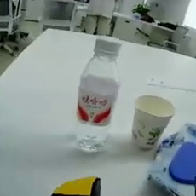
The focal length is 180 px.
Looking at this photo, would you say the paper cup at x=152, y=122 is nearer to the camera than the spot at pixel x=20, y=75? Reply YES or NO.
YES

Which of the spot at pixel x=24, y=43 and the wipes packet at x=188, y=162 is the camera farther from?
The farther one is the spot at pixel x=24, y=43.

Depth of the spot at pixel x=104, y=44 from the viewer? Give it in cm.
About 21.2 centimeters.

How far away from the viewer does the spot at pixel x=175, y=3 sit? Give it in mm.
4603 millimeters from the camera.

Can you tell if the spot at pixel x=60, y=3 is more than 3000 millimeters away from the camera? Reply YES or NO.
NO

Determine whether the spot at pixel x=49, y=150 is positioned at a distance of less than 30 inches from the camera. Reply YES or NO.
YES

